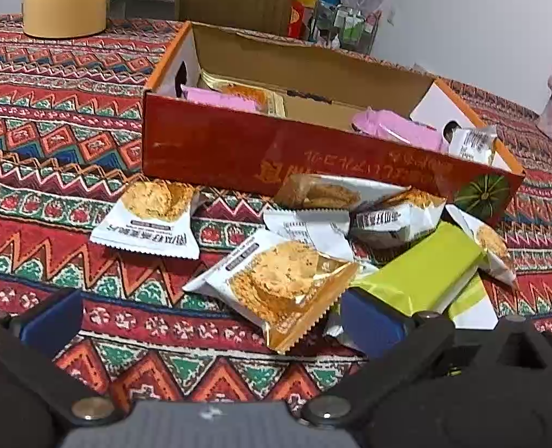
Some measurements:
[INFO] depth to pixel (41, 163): 27.1 centimetres.
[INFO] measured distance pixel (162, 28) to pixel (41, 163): 43.5 centimetres.
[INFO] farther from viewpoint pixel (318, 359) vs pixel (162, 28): Pixel (162, 28).
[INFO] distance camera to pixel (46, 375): 6.5 centimetres.
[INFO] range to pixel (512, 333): 9.1 centimetres.
